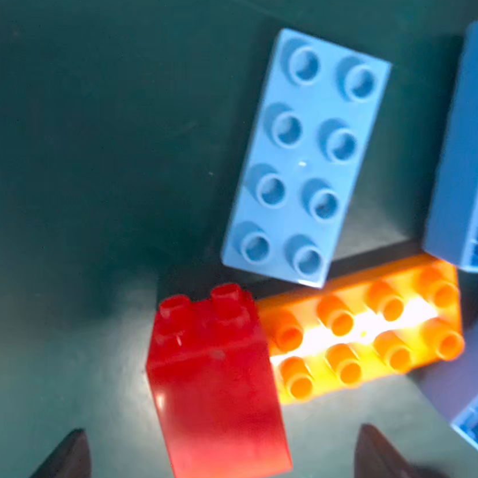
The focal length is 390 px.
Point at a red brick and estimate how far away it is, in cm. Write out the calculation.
Location: (215, 398)
Edge pixels: (154, 402), (274, 375)
Size in pixels = sqrt((274 - 154)^2 + (402 - 375)^2) = 123 px
Physical size: about 3.1 cm
Distance from the camera = focal length * physical size / size in pixels = 390 * 3.1 / 123 = 9.8 cm
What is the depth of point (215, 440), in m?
0.100
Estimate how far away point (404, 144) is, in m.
0.122
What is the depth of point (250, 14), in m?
0.111
